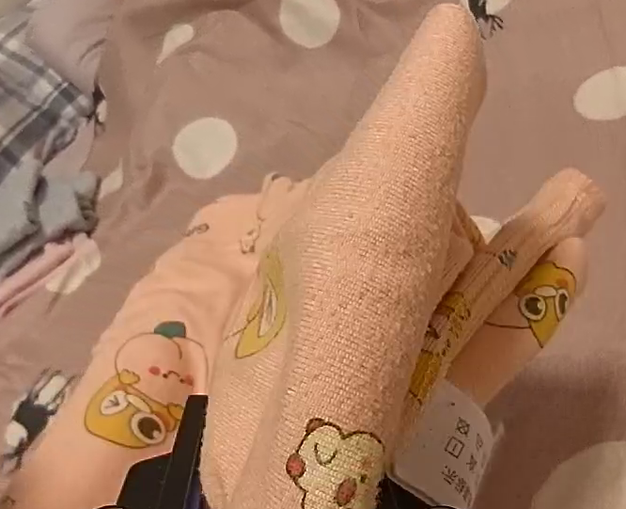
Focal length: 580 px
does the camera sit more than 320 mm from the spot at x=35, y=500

no

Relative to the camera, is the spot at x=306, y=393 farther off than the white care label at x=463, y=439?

no

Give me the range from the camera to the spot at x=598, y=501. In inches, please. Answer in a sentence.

From the viewpoint of this photo, the spot at x=598, y=501 is 8 in away.

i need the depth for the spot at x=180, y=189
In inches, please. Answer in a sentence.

Relative to the camera, the spot at x=180, y=189 sits at a depth of 23 in.

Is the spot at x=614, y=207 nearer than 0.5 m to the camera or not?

yes

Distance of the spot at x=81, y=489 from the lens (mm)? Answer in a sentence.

Relative to the camera, the spot at x=81, y=489 sits at a depth of 145 mm.

